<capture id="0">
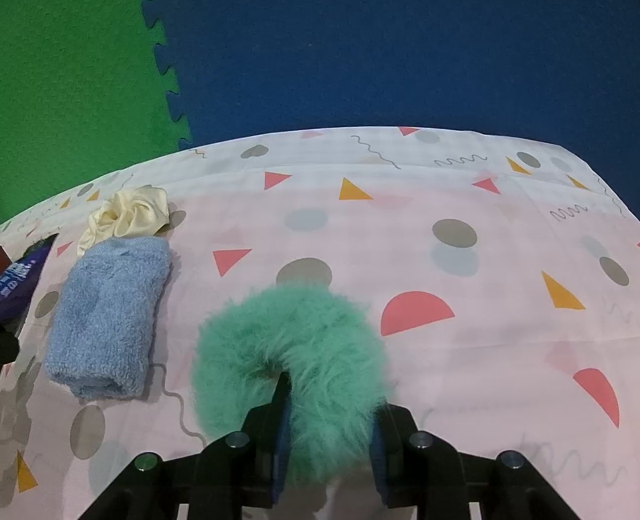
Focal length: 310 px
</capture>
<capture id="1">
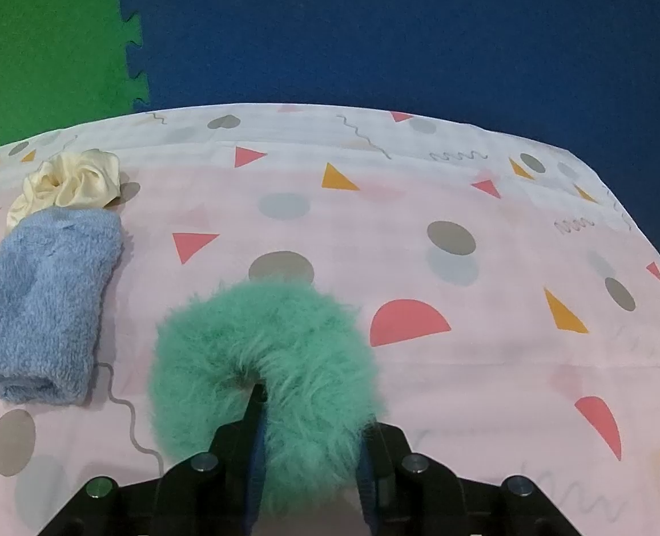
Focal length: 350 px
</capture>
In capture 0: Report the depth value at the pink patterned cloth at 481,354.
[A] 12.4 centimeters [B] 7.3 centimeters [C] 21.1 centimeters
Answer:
A
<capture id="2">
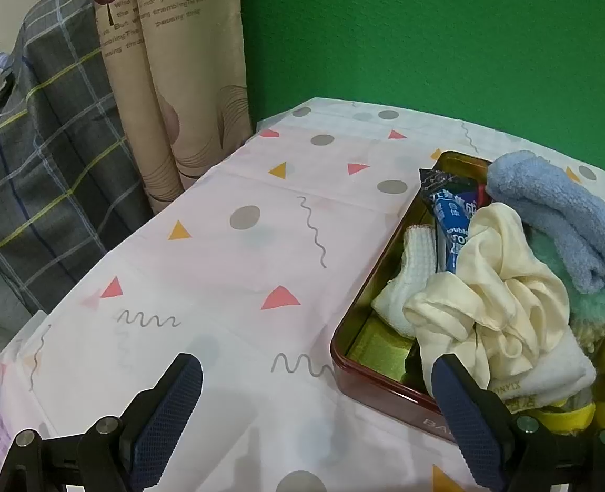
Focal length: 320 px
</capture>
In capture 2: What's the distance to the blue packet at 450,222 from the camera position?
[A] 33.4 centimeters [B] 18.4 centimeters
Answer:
B
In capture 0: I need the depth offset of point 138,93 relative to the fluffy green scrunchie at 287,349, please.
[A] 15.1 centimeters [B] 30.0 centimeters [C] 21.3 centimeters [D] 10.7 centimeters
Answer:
C
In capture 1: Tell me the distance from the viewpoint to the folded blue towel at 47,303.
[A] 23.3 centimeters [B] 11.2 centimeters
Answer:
B
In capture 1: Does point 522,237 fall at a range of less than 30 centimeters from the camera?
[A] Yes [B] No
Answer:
A
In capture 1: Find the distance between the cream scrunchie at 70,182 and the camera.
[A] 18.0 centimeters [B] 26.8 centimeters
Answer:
A
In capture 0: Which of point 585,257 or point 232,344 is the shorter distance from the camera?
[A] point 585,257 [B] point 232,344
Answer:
B
